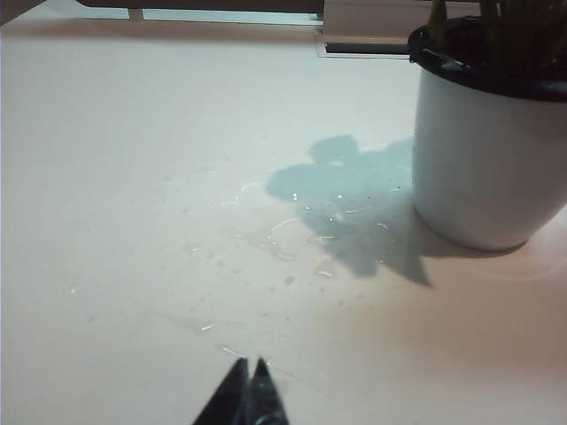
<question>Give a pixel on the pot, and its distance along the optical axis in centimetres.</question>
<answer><483, 159>, 23.4 cm</answer>
